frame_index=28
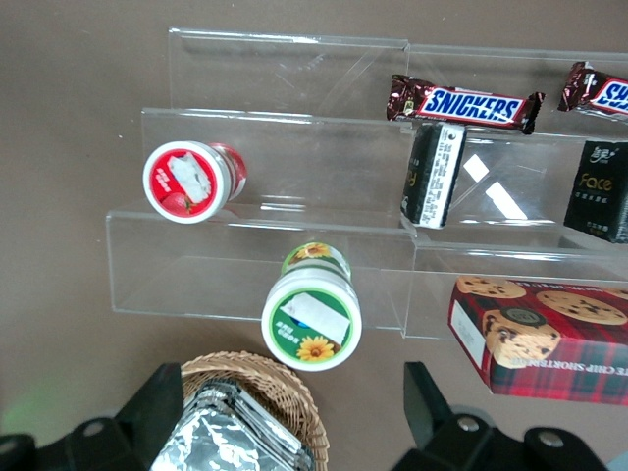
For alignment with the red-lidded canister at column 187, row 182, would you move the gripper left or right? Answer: left
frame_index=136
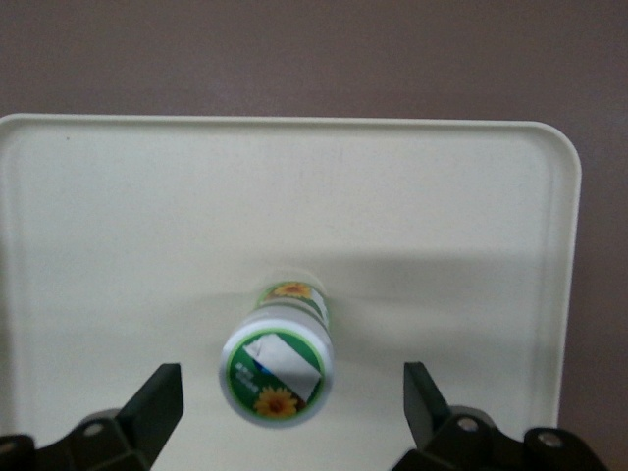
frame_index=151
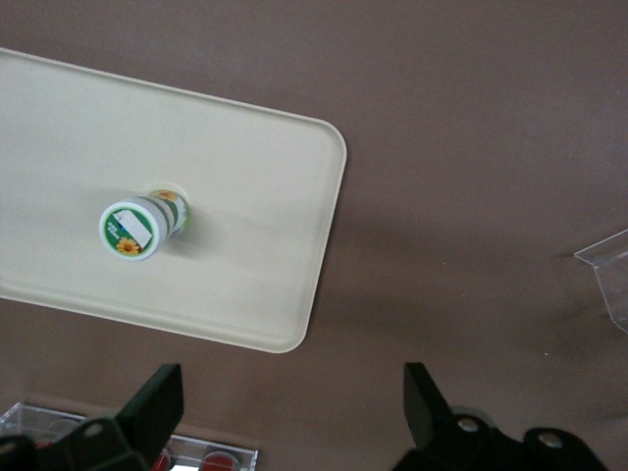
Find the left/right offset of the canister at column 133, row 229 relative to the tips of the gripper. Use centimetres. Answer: left: 15.3 cm
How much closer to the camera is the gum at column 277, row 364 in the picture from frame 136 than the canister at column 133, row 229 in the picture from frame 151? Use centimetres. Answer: 15.8 cm
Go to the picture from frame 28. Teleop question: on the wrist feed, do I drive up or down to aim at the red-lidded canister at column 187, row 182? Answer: up
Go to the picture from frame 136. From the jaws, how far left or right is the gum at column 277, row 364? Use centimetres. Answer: left: 0.9 cm
